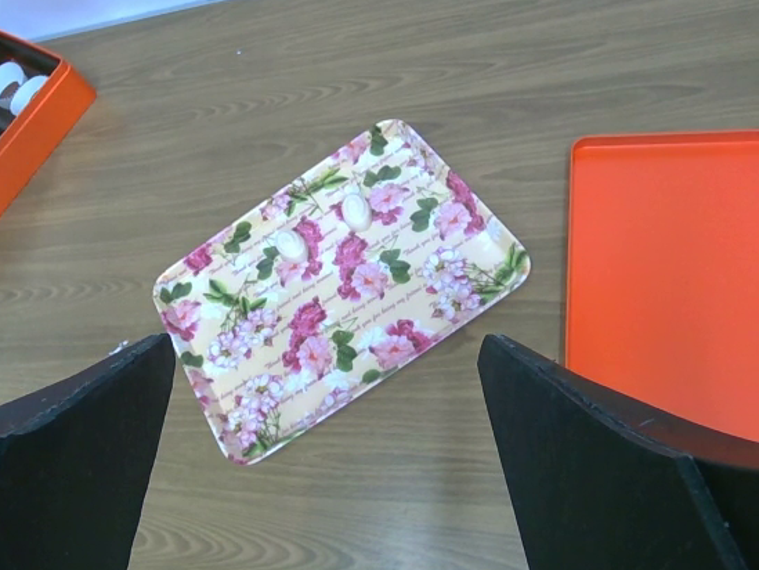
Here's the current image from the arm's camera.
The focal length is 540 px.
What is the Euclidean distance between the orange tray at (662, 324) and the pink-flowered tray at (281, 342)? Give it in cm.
29.9 cm
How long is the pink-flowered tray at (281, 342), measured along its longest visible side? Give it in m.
0.296 m
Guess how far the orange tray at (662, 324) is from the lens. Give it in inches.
15.5 in
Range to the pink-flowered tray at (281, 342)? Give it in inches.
18.8 in
